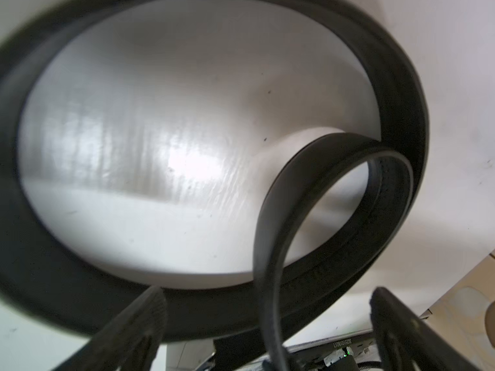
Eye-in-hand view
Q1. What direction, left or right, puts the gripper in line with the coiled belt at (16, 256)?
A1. left

